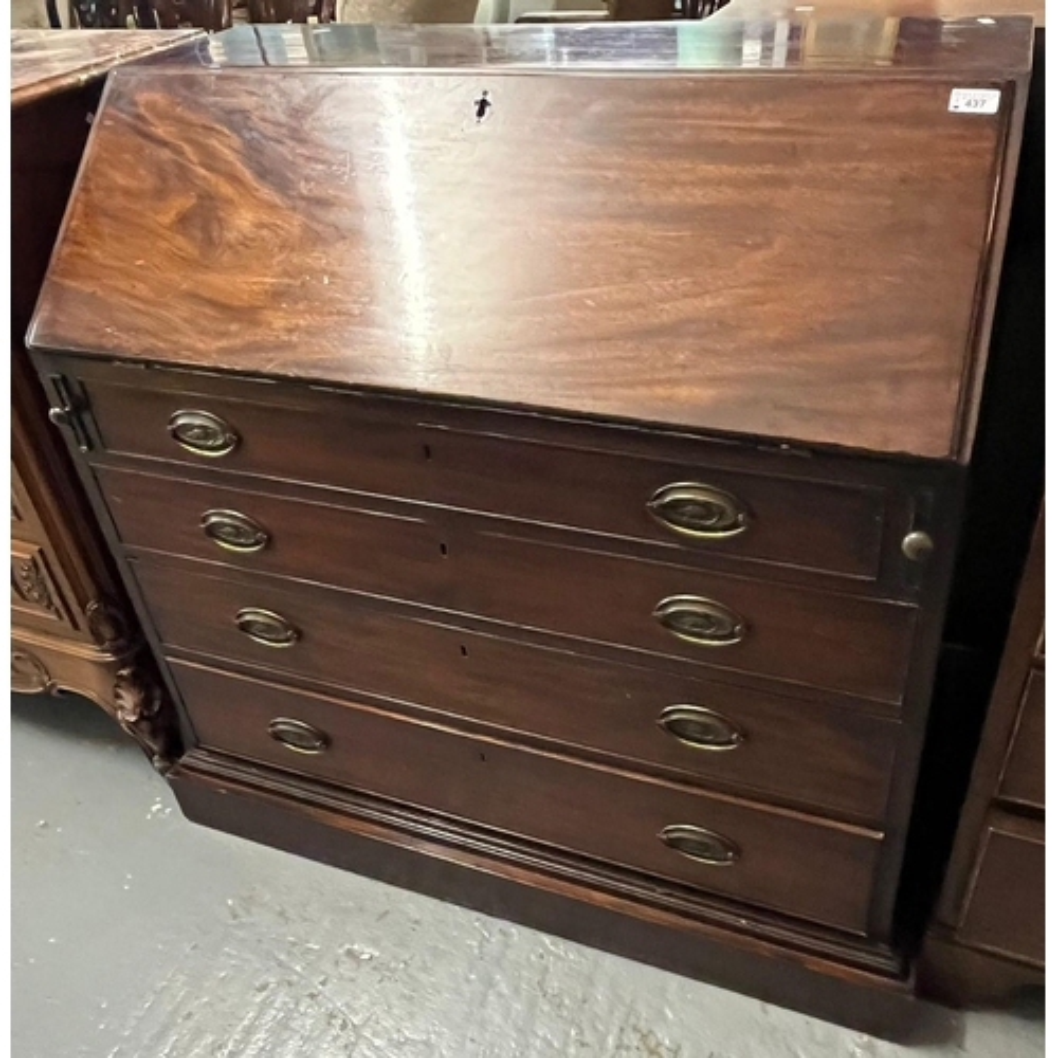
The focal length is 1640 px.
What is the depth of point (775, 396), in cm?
149.1
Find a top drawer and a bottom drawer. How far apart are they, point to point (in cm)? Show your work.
Top drawer: at (504, 468), depth ≈ 161.5 cm
Bottom drawer: at (544, 800), depth ≈ 191.5 cm
Gap across the image ≈ 38.0 cm
Depth gap = 191.5 - 161.5 = 30.0 cm
Total distance = √(gap across the image² + depth gap²) = √(38.0² + 30.0²) = 48.4 cm
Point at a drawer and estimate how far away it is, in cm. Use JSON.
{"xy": [538, 585], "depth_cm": 169.3}
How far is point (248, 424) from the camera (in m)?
1.711
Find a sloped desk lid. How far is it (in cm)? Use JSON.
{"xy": [563, 216], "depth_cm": 161.5}
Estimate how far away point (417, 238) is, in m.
1.656
